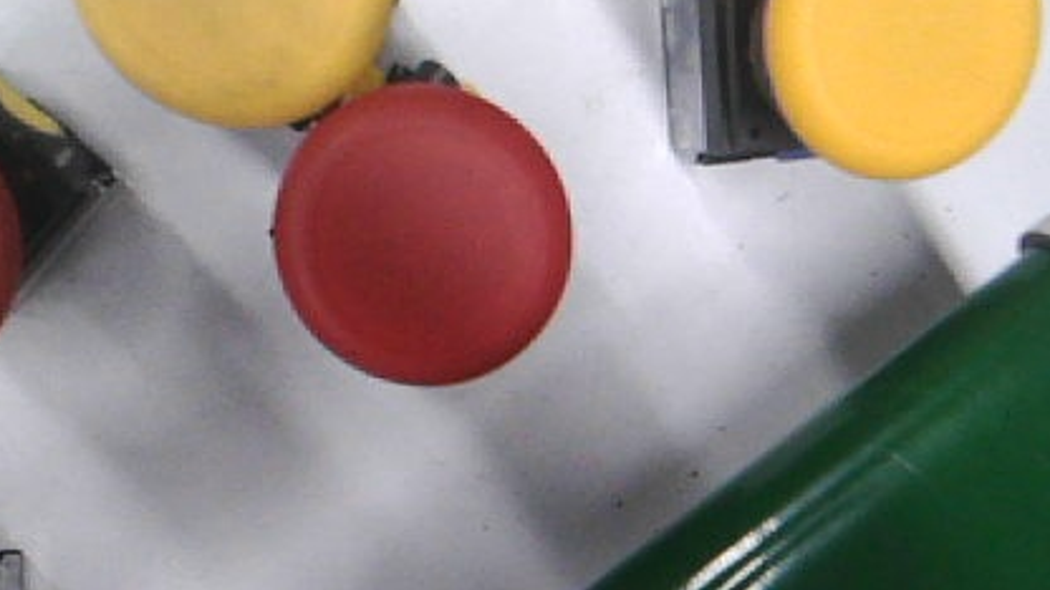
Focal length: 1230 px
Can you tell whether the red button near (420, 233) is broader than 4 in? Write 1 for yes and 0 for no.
0
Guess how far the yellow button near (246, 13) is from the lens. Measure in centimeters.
approx. 14.9 cm
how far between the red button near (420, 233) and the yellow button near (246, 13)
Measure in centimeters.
approx. 3.2 cm
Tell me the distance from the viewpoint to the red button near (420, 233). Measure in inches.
approx. 6.2 in
